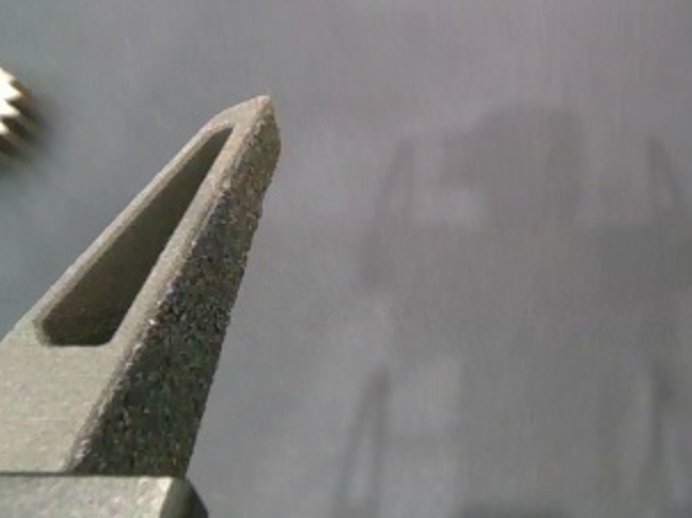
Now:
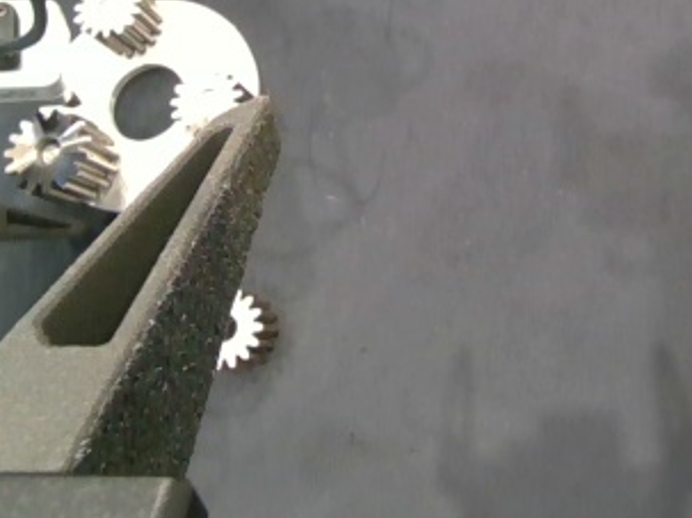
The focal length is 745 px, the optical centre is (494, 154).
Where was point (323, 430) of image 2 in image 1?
[126, 208]
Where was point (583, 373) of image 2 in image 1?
[439, 58]
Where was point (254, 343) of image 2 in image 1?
[0, 108]
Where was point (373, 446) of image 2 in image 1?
hidden
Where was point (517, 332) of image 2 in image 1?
[350, 38]
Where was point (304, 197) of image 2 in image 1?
out of view
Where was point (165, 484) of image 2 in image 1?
on the gripper
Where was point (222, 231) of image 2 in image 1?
on the gripper
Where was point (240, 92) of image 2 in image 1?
out of view
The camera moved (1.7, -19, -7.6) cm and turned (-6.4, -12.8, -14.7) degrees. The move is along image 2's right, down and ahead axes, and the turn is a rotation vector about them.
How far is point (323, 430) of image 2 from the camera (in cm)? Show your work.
Match in image 1: (126, 208)
Lens distortion: small
Corrected for the turn = (126, 208) rotated by (6.4, 12.8, 14.7) degrees = (321, 56)
Disparity in y = 56 − 430 = -374 px
Pixels from centre = 56 − 154 = -98 px
Depth = (focal length × move down − pixels from centre × move ahead) ÷ disparity = (745 × (-19) − (-98) × (-7.6)) ÷ (-374) = (-14155 − 744.8) ÷ (-374) = -14899.8 ÷ (-374) = 39.8 cm
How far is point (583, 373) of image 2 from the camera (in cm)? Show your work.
Match in image 1: (439, 58)
Lens distortion: small
Corrected for the turn = (439, 58) rotated by (6.4, 12.8, 14.7) degrees = (644, -19)
Disparity in y = -19 − 373 = -392 px
Pixels from centre = -19 − 154 = -173 px
Depth = (focal length × move down − pixels from centre × move ahead) ÷ disparity = (745 × (-19) − (-173) × (-7.6)) ÷ (-392) = (-14155 − 1314.8) ÷ (-392) = -15469.8 ÷ (-392) = 39.5 cm
